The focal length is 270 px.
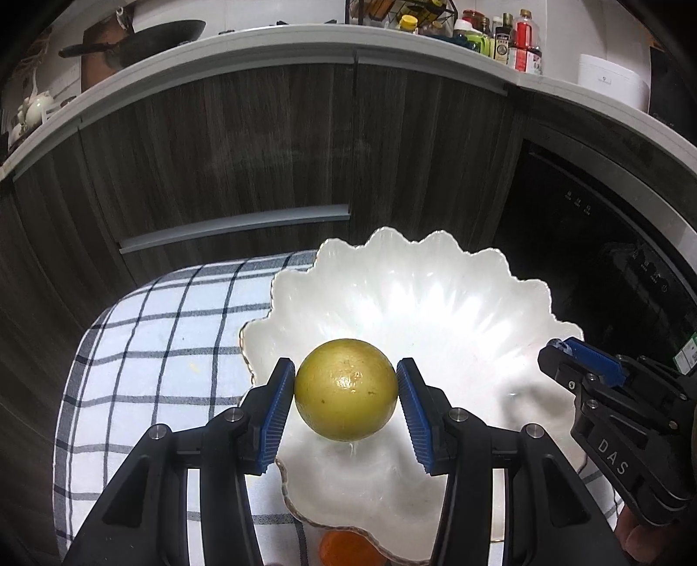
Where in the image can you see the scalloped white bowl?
(435, 304)

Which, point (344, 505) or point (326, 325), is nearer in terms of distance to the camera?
point (344, 505)

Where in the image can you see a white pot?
(612, 85)

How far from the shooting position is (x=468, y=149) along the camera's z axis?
19.52 inches

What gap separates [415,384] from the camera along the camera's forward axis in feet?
0.296

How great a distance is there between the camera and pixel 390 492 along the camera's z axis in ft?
0.490

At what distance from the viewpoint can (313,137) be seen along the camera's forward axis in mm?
441

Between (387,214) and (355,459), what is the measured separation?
537mm

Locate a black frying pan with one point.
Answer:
(144,37)

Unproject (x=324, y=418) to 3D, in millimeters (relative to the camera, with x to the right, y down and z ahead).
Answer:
(-8, 45, 94)

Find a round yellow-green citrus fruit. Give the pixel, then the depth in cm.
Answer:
[346,388], 9.5 cm

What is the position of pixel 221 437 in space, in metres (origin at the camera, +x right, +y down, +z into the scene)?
(-0.034, 0.038, 0.061)

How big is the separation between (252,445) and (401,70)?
567mm

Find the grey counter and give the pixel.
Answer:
(261, 37)

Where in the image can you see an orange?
(343, 553)

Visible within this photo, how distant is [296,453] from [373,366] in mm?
95

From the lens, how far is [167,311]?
270mm

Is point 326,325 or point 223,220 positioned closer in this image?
point 326,325

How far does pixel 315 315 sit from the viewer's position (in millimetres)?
242

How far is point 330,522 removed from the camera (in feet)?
0.331

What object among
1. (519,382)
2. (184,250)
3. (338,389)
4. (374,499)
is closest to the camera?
(338,389)

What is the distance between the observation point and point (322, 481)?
13.9cm

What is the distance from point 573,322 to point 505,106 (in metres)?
0.509
